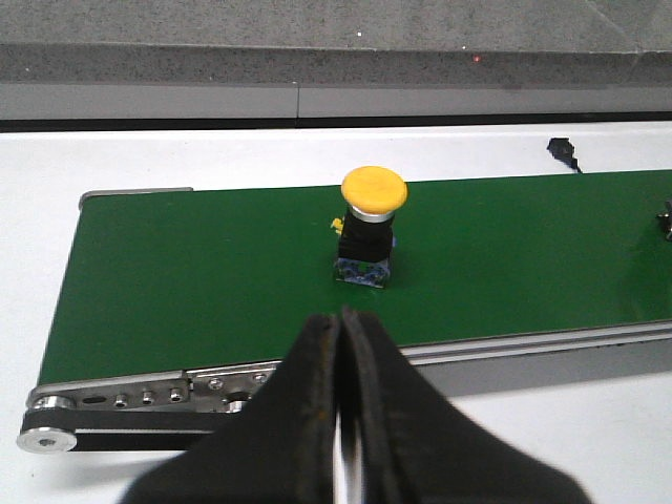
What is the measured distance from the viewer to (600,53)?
0.560m

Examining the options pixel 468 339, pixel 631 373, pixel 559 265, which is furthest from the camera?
pixel 631 373

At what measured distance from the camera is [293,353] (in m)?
0.095

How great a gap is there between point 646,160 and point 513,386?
366 mm

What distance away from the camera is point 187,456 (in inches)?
2.47

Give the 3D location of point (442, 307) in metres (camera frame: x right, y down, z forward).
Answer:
(0.068, 0.050, 0.331)

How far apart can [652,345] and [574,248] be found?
11.4 centimetres

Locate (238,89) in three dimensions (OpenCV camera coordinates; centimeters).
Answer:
(-10.3, -14.6, 54.2)

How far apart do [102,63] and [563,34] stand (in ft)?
1.606

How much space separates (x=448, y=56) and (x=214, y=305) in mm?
369

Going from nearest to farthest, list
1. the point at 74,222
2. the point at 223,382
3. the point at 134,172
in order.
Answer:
the point at 223,382
the point at 74,222
the point at 134,172

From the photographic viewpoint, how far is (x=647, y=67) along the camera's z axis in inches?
22.94

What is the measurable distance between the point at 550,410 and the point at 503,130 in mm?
348

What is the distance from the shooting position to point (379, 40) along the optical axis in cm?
53.5

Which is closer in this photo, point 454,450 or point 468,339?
point 454,450

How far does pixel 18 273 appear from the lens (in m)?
0.404

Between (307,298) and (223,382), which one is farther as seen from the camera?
(307,298)

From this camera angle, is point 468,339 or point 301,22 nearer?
point 468,339

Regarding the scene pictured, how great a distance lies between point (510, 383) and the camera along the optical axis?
1.239ft

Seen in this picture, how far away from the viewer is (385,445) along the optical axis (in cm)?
6.7

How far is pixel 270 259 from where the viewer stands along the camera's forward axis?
34.8 cm

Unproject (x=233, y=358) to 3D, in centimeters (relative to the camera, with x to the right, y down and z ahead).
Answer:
(-5.9, 7.4, 29.3)

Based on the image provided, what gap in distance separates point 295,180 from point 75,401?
0.296 metres
